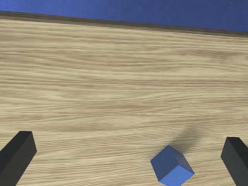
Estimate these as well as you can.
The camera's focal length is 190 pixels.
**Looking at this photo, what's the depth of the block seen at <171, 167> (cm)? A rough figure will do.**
21 cm

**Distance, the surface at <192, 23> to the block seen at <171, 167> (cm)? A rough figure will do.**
98 cm

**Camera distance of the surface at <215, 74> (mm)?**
198 mm

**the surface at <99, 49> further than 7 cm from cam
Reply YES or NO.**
YES

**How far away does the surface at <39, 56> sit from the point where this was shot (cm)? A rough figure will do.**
15 cm

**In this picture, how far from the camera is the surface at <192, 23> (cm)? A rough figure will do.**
102 cm

